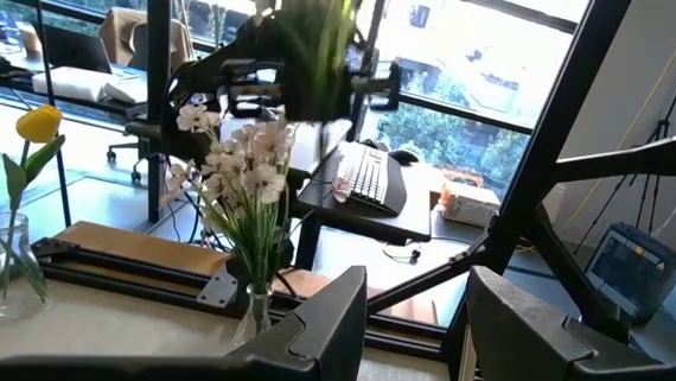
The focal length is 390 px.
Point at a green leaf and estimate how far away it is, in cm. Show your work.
Position in the image: (40, 158)
Opposite edges: (26, 175), (60, 135)
Apparent size = √((60 − 26)² + (175 − 135)²) = 52 px
Actual size ≈ 6.1 cm
Distance = focal length × actual size / apparent size = 390 × 6.1 / 52 = 45.8 cm
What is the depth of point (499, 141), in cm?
321.4
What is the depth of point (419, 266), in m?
2.450
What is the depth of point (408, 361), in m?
0.648
